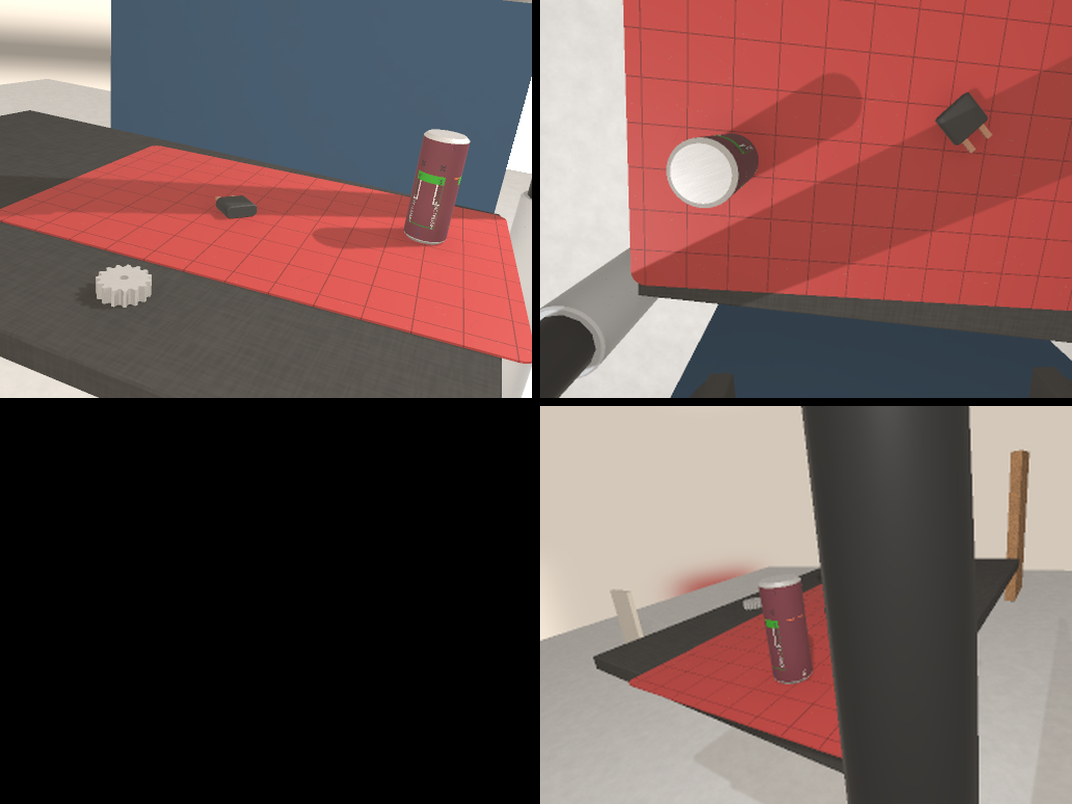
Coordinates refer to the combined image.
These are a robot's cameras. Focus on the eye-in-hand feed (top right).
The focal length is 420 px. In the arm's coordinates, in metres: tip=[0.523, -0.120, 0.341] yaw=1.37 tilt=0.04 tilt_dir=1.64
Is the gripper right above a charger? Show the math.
Charger: at (963, 121)
Where the gripper would land: (829, 190)
Error right in the image ≈ 0.137 m
Error up in the image ≈ 0.072 m
Image right, in the arm's axes = (cos(yaw), sin(yaw)) = (cos(1.37), sin(1.37)) = (0.199, 0.980)
Image up, in the arm's axes = (-sin(yaw), cos(yaw)) = (-0.980, 0.199)
Move = error right × image right + error up × image up = 0.137 × (0.199, 0.980) + 0.072 × (-0.980, 0.199) = (-0.043, 0.149) m
Goal = tip + move = (0.523, -0.120) + (-0.043, 0.149) = (0.480, 0.029) m
Length of the move = √((-0.043)² + 0.149²) = 0.155 m
Lined up (within 0.02 m)? 0.155 ≥ 0.02, so no
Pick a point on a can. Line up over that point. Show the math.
Can: at (711, 168)
Where the gripper would land: (829, 190)
Error right in the image ≈ -0.092 m
Error up in the image ≈ 0.039 m
Image right, in the arm's axes = (cos(yaw), sin(yaw)) = (cos(1.37), sin(1.37)) = (0.199, 0.980)
Image up, in the arm's axes = (-sin(yaw), cos(yaw)) = (-0.980, 0.199)
Move = error right × image right + error up × image up = -0.092 × (0.199, 0.980) + 0.039 × (-0.980, 0.199) = (-0.057, -0.082) m
Goal = tip + move = (0.523, -0.120) + (-0.057, -0.082) = (0.466, -0.202) m
Length of the move = √((-0.057)² + (-0.082)²) = 0.100 m
Lined up before the move (within 0.02 m)? 0.100 ≥ 0.02, so no
